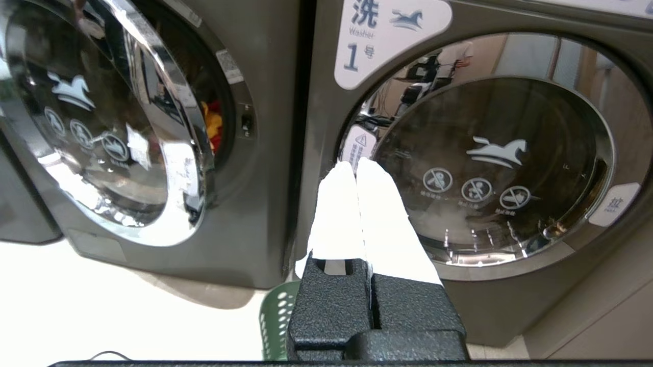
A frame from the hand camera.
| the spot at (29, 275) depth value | 43 inches |
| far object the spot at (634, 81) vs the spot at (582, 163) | the spot at (582, 163) |
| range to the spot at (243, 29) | 22 inches |
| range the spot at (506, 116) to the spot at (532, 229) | 13 inches |
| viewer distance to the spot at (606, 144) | 22 inches |
